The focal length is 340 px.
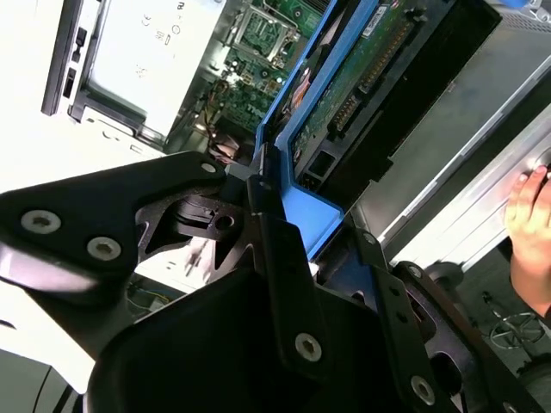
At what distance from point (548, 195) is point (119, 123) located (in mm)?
540

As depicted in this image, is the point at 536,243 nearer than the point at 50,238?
No

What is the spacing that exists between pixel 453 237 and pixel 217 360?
585mm

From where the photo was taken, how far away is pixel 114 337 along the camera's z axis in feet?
0.199

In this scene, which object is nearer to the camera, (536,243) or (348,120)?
(348,120)

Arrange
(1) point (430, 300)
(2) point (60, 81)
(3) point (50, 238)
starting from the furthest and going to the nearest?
(2) point (60, 81) > (1) point (430, 300) > (3) point (50, 238)

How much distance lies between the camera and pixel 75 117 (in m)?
0.291

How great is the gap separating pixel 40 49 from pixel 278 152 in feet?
0.759

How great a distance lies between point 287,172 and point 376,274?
5.4cm

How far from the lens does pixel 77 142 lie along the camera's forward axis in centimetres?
31.5

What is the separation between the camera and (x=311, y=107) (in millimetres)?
155

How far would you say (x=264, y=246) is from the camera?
8.7 centimetres

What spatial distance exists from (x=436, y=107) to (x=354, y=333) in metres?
0.403

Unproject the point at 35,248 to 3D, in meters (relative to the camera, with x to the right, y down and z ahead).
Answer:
(-0.043, 0.008, 0.061)

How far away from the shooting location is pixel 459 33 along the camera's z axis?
3.99 inches

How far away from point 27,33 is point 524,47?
16.95 inches

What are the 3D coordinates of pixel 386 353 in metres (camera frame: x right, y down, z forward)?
(0.026, 0.034, 0.077)

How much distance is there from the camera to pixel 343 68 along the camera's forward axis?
14.0cm

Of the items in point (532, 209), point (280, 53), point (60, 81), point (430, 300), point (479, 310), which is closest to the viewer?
point (430, 300)

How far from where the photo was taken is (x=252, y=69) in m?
0.410

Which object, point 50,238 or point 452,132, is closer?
point 50,238

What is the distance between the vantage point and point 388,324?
84mm

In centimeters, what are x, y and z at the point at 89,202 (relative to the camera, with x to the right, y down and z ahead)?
(-4.1, 0.0, 7.6)
